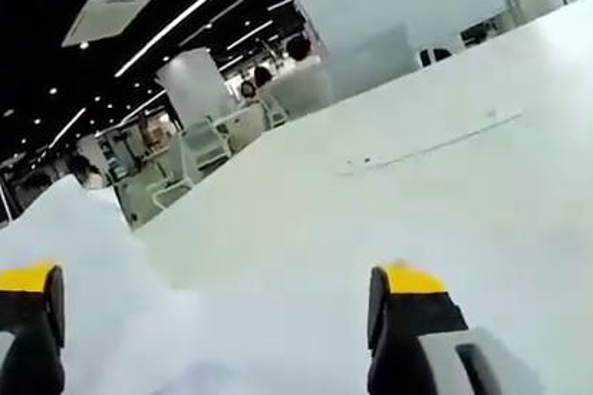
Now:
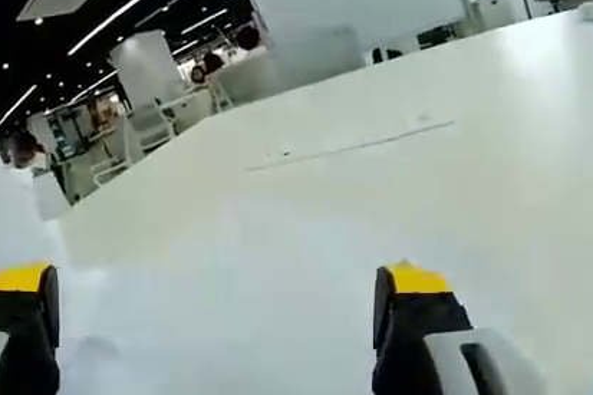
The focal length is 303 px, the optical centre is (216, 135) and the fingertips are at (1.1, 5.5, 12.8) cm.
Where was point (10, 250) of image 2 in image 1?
[98, 273]
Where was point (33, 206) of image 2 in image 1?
[124, 225]
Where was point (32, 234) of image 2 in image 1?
[121, 257]
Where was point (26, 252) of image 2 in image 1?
[116, 274]
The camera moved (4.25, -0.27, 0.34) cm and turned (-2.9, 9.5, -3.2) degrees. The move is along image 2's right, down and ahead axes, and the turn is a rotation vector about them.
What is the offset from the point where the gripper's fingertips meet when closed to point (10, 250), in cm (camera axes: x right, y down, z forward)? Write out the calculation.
Same point in image 1: (98, 273)
Lens distortion: too large to triangulate
Depth: about 23.3 cm
Right of the camera: about -20.3 cm
Down from the camera: about 11.5 cm
Offset = (right, down, depth) - fingertips = (-20.3, 11.5, 23.3) - (1.1, 5.5, 12.8) = (-21.4, 6.0, 10.5) cm
If I closed now, would that point be between the fingertips? no
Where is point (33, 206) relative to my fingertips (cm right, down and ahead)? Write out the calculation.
Same point in image 1: (124, 225)
Lens distortion: too large to triangulate
Depth: about 27.6 cm
Right of the camera: about -19.6 cm
Down from the camera: about 7.6 cm
Offset = (right, down, depth) - fingertips = (-19.6, 7.6, 27.6) - (1.1, 5.5, 12.8) = (-20.7, 2.1, 14.8) cm
If I closed now, would that point be between the fingertips? no
